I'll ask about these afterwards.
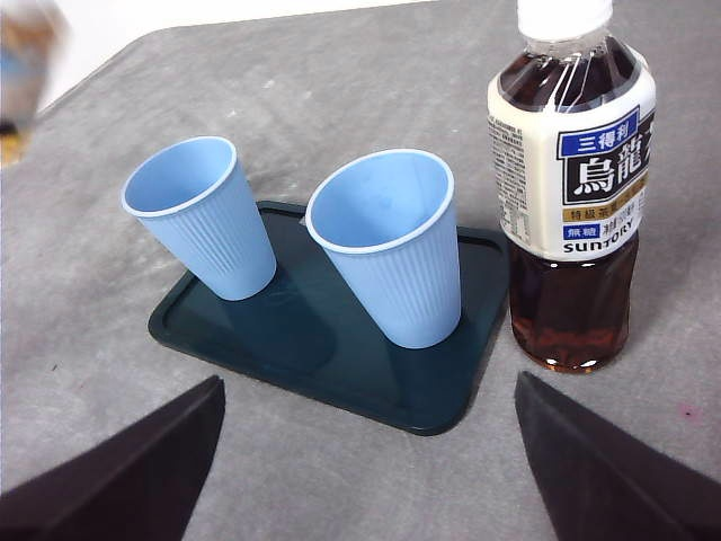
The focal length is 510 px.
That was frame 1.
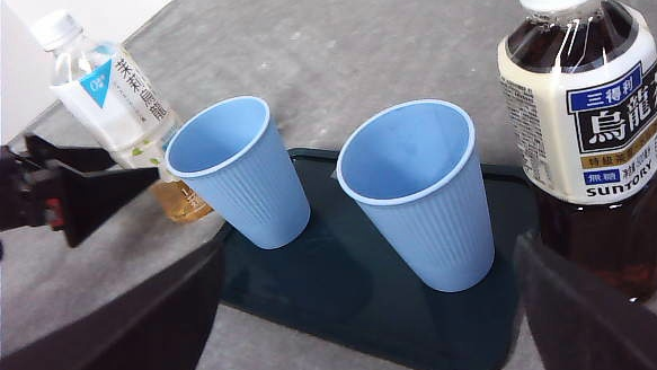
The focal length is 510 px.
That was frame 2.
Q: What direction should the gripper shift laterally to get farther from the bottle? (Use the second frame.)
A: Left.
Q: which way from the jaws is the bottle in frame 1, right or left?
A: Right.
